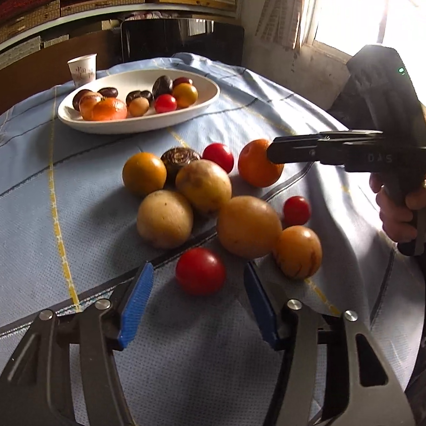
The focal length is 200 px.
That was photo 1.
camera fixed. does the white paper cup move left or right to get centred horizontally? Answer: right
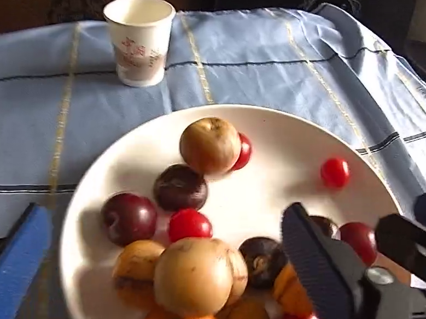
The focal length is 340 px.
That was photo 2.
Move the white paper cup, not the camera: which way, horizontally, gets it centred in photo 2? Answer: right
